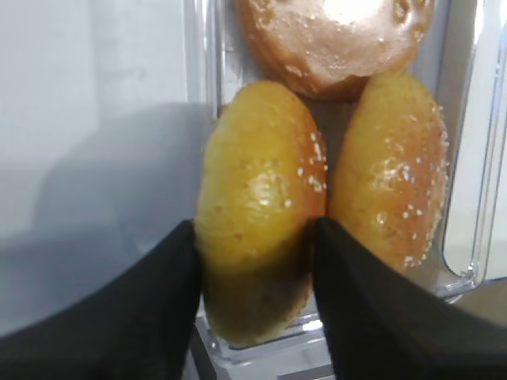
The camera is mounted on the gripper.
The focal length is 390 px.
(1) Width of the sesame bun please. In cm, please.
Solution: 3.3 centimeters
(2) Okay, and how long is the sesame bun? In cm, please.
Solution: 8.5 centimeters
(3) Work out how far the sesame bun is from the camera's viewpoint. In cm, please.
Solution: 10.4 centimeters
